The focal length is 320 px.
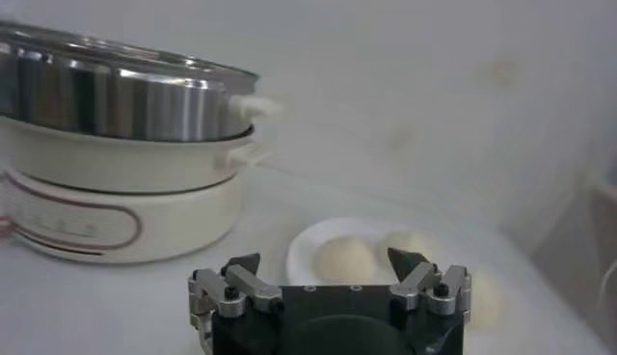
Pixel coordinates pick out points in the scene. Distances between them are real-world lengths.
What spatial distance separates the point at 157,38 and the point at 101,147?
1.902ft

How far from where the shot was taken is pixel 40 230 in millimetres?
311

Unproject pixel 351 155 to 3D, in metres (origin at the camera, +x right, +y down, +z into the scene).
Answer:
(0.090, -0.061, 0.711)

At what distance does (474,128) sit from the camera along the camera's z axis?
654 mm

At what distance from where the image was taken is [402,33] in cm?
65.0

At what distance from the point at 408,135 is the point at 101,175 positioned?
568mm

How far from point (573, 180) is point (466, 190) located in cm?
20.3

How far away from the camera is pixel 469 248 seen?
2.038ft

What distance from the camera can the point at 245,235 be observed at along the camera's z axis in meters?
0.489

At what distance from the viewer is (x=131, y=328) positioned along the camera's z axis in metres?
0.285

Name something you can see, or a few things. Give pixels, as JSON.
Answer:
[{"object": "baozi", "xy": [346, 259]}]

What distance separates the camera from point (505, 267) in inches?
22.60

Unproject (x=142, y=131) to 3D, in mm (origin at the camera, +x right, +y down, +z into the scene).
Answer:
(-154, -47, 287)

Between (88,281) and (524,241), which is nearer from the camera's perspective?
(88,281)

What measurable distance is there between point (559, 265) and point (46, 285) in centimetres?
87.2

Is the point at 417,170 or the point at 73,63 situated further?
the point at 417,170

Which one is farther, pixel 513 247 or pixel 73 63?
pixel 513 247

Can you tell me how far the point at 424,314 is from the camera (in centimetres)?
14.7
